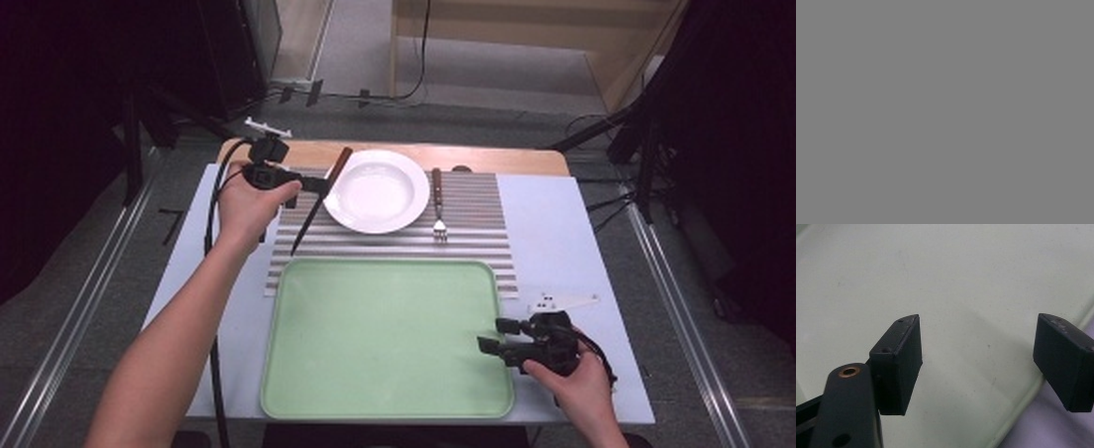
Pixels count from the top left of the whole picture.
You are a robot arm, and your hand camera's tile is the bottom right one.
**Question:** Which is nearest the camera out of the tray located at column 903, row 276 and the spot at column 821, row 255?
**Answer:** tray located at column 903, row 276

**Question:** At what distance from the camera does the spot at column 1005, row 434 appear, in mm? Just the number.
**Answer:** 99

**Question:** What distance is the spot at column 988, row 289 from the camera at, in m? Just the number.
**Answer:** 0.146

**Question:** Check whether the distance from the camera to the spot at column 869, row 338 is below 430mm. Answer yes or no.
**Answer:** yes

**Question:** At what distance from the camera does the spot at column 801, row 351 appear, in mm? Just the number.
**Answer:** 205

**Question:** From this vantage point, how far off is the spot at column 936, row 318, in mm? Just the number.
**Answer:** 155

